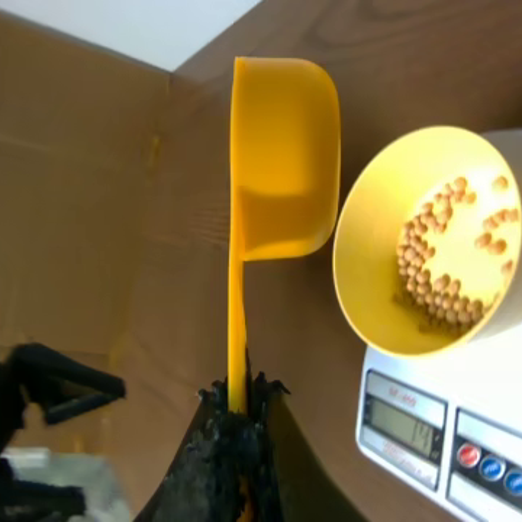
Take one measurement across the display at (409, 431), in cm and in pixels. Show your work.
Real size ≈ 4.5 cm
Opposite edges: (372, 413), (431, 442)
Size in the image = √((431 - 372)² + (442 - 413)²) = 66 px
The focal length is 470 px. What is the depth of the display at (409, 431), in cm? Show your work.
Depth = focal length × real size / size in the image = 470 × 4.5 / 66 = 32.0 cm
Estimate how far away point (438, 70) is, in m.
0.350
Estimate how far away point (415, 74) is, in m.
0.370
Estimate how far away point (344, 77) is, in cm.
45.3
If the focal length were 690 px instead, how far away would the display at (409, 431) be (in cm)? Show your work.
Depth = focal length × real size / size in the image = 690 × 4.5 / 66 = 47.0 cm
